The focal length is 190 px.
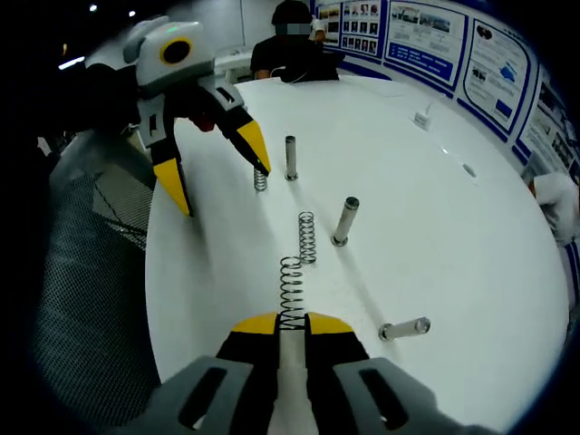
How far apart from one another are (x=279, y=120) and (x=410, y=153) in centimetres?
25.8

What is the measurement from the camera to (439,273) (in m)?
0.16

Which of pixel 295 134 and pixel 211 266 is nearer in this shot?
pixel 211 266

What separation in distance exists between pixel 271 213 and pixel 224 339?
0.14 m

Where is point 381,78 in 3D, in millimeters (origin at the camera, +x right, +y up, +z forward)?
(1224, 2017, 1853)

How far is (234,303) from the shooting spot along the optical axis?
0.15 metres

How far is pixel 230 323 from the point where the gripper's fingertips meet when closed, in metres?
0.07

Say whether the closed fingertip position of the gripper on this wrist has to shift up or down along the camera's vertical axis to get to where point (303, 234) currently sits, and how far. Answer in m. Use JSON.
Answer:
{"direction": "up", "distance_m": 0.052}

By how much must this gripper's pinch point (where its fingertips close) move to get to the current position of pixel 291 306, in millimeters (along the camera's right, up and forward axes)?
(-6, -8, 26)

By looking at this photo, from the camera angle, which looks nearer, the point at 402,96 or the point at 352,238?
the point at 352,238

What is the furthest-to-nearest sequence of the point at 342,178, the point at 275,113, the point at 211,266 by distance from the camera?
the point at 275,113 > the point at 342,178 > the point at 211,266

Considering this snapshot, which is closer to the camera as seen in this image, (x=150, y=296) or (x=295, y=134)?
(x=150, y=296)

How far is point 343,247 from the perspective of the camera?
0.18 meters

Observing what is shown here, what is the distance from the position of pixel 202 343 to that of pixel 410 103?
794 mm

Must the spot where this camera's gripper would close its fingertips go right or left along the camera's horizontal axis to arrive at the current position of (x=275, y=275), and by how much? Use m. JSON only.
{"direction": "left", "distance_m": 0.020}

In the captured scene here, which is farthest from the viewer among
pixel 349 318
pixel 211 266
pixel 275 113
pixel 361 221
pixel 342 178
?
pixel 275 113

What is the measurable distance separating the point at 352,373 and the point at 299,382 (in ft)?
0.33

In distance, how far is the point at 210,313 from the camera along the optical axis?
0.15 m

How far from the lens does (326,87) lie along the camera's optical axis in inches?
19.33

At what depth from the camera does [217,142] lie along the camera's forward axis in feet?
0.98

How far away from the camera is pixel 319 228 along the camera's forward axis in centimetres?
19.5

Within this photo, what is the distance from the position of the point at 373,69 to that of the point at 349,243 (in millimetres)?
3033

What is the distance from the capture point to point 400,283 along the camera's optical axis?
6.26 inches

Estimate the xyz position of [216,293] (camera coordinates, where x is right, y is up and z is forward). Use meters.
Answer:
(-0.071, -0.063, 0.158)

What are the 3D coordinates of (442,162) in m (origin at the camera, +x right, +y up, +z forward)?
(0.293, 0.121, 0.276)

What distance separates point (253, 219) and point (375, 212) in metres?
0.14

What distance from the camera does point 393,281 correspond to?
6.32 inches
